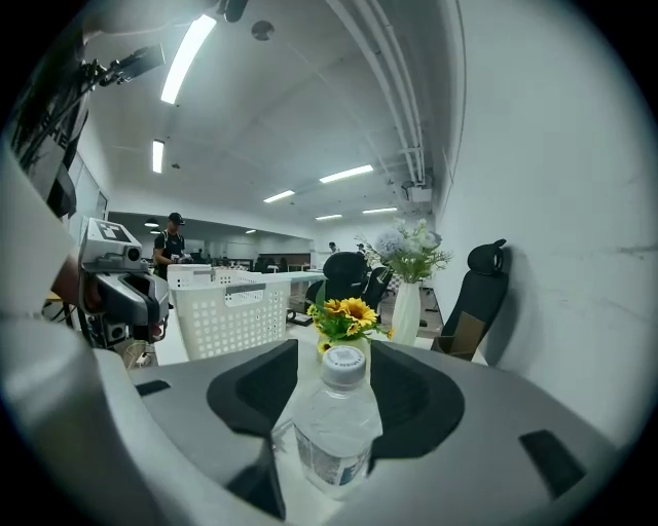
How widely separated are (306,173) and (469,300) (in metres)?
4.891

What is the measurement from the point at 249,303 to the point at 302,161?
4.509 meters

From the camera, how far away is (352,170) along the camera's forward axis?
2.860 meters

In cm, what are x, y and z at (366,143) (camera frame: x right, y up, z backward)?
(80.3, 270.9, -292.9)

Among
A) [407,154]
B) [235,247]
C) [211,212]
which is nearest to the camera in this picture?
[407,154]

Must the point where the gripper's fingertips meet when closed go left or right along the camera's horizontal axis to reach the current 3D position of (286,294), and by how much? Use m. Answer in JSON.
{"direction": "left", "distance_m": 0.100}

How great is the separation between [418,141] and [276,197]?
377.3 cm

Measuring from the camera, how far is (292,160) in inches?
145.07

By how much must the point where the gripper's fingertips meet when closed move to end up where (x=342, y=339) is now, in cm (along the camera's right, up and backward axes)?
(3.4, -11.4, -21.6)

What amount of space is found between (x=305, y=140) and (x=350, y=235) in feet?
13.087

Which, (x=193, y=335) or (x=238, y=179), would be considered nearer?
(x=193, y=335)

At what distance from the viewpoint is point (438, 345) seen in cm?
28.1

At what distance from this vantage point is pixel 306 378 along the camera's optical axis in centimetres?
30.7

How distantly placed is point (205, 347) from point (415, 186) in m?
4.420

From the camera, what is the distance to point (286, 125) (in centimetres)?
246.7

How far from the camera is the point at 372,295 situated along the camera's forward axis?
151.2 cm

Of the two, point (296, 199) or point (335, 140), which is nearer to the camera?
point (335, 140)

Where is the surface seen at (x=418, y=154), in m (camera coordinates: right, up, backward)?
(1.430, 1.775, -2.014)

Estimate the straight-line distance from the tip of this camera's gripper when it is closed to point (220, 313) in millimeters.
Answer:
233

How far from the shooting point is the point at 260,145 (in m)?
2.980

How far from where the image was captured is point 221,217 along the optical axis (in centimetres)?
431.5

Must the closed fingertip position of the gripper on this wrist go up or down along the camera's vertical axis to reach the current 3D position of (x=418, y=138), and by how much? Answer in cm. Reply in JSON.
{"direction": "up", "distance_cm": 182.3}

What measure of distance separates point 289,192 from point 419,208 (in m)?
4.757

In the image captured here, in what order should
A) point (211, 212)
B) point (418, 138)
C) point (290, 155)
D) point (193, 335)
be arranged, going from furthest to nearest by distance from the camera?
point (211, 212) > point (290, 155) > point (418, 138) > point (193, 335)

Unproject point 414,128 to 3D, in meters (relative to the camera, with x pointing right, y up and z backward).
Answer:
(1.104, 1.775, -1.507)

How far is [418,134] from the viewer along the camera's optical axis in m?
1.568

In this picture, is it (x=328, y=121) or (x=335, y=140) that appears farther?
(x=335, y=140)
